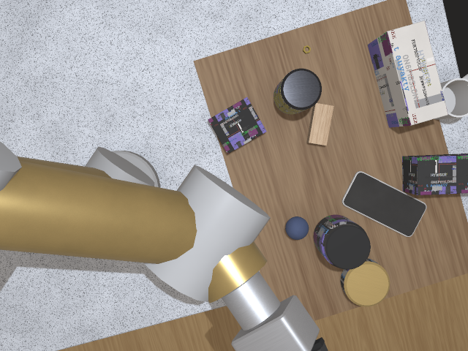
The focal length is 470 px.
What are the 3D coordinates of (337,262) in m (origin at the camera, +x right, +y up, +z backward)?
(0.173, -0.147, -0.784)

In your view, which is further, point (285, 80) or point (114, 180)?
point (285, 80)

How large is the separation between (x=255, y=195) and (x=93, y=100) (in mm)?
347

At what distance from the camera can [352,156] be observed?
873mm

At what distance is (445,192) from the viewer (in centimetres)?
80.8

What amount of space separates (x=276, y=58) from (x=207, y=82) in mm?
136

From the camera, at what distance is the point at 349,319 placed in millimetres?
1529

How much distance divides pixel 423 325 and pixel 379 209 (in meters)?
0.861

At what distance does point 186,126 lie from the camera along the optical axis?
867 mm

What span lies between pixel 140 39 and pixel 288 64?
0.275 meters

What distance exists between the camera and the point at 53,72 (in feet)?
2.811

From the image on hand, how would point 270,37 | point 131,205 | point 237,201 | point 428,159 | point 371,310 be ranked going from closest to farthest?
point 131,205
point 237,201
point 428,159
point 270,37
point 371,310

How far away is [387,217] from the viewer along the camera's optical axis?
34.41 inches

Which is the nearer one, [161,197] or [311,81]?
[161,197]

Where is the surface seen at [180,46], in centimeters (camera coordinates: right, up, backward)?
(-9.7, 23.7, -85.7)

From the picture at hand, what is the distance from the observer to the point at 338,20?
2.808ft

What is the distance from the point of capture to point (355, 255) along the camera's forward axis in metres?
0.783
